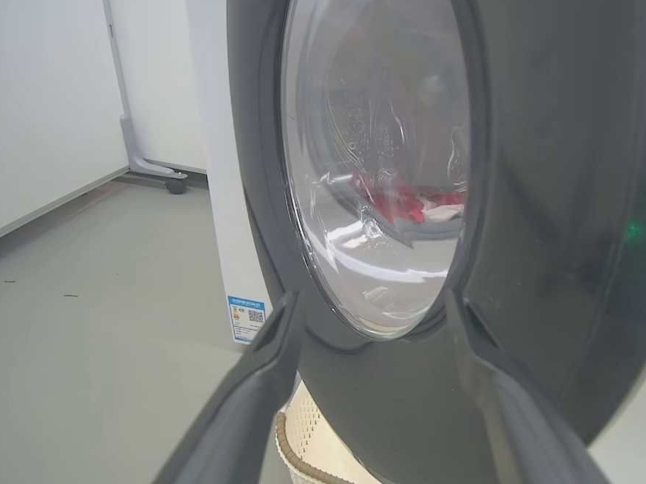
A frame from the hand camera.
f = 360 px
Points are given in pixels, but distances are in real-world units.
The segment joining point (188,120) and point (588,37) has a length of 46.3 inches.
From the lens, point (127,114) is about 45.3 inches away.
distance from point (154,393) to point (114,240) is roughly 20.6 inches
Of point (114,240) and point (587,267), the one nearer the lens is point (587,267).
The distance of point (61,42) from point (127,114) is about 10.0 inches.
